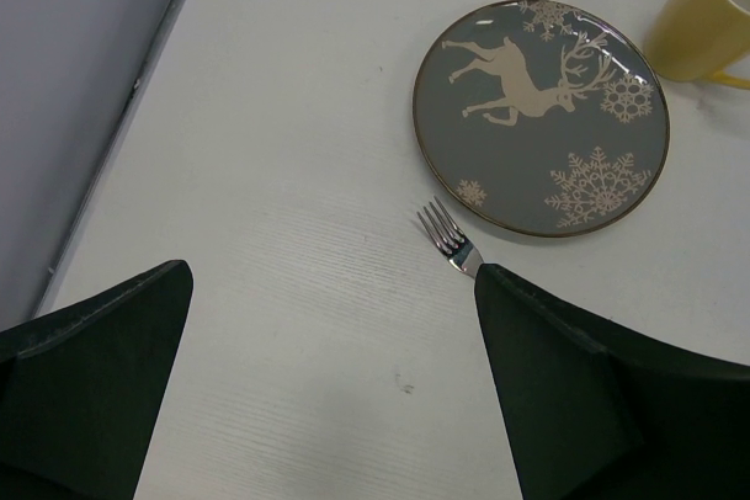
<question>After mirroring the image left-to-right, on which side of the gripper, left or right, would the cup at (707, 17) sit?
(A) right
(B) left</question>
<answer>B</answer>
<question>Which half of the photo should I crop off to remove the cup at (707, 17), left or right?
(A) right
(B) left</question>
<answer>A</answer>
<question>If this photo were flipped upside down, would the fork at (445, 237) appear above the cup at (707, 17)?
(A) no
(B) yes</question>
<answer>B</answer>
